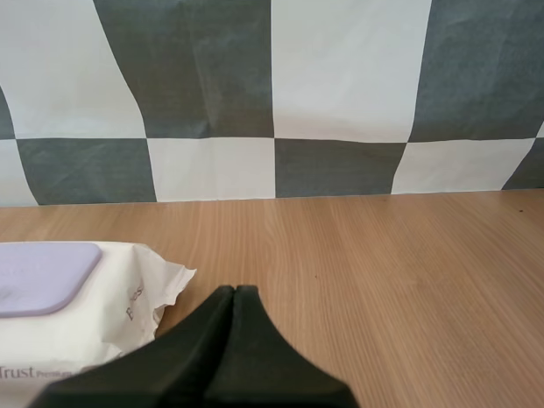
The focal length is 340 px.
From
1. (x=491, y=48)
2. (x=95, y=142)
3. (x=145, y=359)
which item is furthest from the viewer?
(x=95, y=142)

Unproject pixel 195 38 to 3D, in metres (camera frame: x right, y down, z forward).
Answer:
(-0.073, -0.160, 0.326)

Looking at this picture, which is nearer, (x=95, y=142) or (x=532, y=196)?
(x=95, y=142)

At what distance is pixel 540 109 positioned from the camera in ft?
1.256

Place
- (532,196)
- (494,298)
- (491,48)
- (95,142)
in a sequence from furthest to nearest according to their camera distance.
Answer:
(532,196)
(95,142)
(491,48)
(494,298)

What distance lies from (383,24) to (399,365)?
1.017ft

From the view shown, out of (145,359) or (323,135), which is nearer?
(145,359)

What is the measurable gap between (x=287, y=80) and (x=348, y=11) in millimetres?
86

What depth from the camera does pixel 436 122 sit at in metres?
0.388

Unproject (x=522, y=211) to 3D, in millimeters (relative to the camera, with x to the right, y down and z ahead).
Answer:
(317, 9, 421)

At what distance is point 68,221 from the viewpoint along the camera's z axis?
410mm

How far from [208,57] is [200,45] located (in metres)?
0.014

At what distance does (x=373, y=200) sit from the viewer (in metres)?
0.449

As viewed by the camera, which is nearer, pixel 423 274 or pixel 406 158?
pixel 423 274

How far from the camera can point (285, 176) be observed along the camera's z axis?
444 mm

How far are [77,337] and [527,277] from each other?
38.2 cm

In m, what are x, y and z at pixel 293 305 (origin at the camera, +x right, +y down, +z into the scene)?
(0.019, 0.089, 0.298)

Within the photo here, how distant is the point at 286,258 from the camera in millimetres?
353

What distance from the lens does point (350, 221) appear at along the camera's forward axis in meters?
0.409

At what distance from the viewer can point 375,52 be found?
346 mm

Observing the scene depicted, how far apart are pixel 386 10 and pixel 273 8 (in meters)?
0.111

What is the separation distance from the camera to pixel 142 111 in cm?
39.3

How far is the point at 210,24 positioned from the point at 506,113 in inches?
13.41
